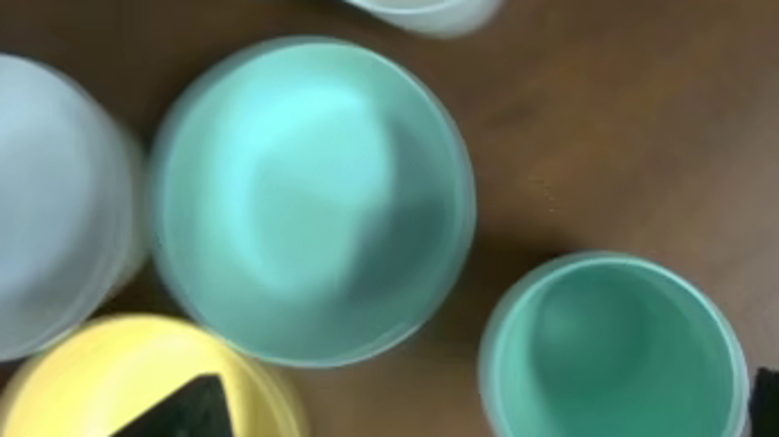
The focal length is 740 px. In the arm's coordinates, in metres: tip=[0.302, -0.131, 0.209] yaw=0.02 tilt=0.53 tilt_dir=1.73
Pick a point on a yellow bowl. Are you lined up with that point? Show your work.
Yellow bowl: at (83, 388)
Where the gripper would land: (518, 276)
Error right in the image ~ -0.179 m
Error up in the image ~ -0.046 m
Image right, in the arm's axes = (cos(yaw), sin(yaw)) = (cos(0.02), sin(0.02)) = (1.000, 0.020)
Image up, in the arm's axes = (-sin(yaw), cos(yaw)) = (-0.020, 1.000)
Move = error right * image right + error up * image up = -0.179 * (1.000, 0.020) + (-0.046) * (-0.020, 1.000) = (-0.178, -0.050) m
New position = tip + move = (0.302, -0.131) + (-0.178, -0.050) = (0.124, -0.181) m
Distance to move = sqrt((-0.178)**2 + (-0.050)**2) = 0.185 m
Lined up (within 0.02 m)? 0.185 >= 0.02, so no
